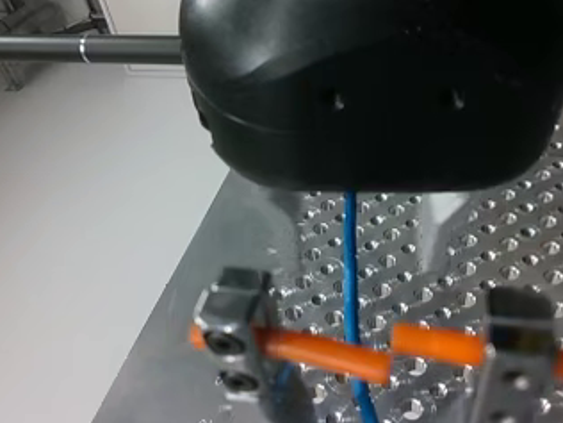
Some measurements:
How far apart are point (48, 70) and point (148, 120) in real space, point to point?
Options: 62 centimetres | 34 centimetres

62 centimetres

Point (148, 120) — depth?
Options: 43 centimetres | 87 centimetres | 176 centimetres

176 centimetres

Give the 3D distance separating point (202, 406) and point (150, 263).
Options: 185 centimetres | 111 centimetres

111 centimetres

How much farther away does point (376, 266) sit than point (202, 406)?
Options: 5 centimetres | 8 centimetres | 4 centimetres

4 centimetres

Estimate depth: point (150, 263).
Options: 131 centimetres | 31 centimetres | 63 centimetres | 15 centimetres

131 centimetres

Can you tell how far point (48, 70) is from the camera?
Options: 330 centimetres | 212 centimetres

212 centimetres

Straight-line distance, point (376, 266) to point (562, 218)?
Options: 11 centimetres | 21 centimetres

11 centimetres

